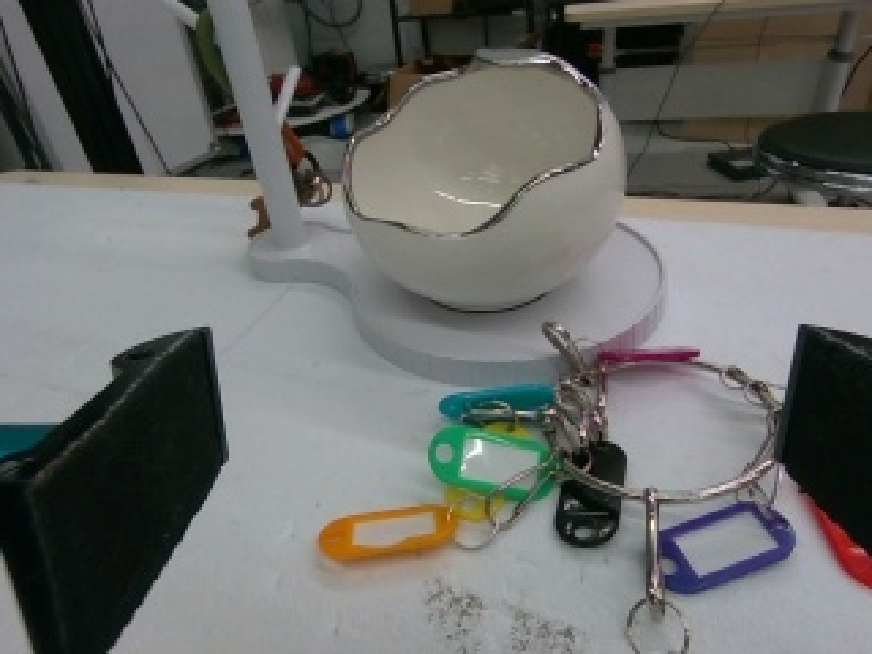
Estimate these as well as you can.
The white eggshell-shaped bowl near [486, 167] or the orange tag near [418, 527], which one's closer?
the orange tag

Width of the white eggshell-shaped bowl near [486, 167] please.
12.5 cm

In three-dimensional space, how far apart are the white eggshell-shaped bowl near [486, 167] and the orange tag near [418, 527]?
20.1 cm

